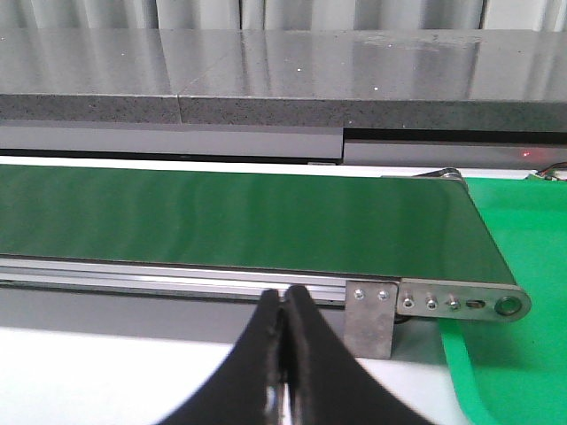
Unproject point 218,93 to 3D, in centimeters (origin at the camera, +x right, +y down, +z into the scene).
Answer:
(-8.4, -14.6, 58.7)

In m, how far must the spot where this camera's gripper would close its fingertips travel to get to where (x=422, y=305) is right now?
0.194

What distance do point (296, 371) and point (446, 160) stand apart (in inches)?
22.57

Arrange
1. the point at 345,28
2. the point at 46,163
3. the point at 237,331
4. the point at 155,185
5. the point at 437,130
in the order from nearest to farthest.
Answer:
the point at 237,331 < the point at 155,185 < the point at 437,130 < the point at 46,163 < the point at 345,28

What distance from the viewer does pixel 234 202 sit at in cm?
37.9

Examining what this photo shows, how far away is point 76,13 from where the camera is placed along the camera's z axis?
3.801ft

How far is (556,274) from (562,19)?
35.58 inches

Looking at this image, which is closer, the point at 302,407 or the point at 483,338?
the point at 302,407

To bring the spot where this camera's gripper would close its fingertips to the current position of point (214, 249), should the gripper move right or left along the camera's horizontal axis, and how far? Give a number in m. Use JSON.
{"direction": "left", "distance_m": 0.051}

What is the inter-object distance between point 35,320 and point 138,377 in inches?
4.45

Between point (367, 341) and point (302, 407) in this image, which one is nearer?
point (302, 407)

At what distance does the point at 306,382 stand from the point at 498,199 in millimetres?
480

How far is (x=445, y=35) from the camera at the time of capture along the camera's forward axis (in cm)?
97.4

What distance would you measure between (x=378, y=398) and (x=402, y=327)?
29.8cm

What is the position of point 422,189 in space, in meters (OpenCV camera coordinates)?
(0.128, -0.012, 0.396)

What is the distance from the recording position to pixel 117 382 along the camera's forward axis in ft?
0.996

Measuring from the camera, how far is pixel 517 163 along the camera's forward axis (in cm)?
59.0

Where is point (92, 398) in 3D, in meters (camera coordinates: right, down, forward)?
(-0.125, 0.131, 0.292)

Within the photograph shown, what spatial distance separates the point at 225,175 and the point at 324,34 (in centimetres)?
68.6

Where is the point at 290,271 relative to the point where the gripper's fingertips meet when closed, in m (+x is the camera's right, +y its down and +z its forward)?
(0.003, 0.015, 0.180)

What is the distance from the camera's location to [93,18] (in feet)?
3.753

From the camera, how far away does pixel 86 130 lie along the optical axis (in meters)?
0.629

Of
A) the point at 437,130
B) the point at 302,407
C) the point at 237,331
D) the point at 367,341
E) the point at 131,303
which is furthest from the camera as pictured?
the point at 437,130

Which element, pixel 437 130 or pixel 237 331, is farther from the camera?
pixel 437 130

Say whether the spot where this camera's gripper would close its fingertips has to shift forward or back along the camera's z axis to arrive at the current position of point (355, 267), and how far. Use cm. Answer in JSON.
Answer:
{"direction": "forward", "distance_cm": 18.1}

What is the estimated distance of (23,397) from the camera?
29.3 centimetres

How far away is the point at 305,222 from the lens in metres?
0.349
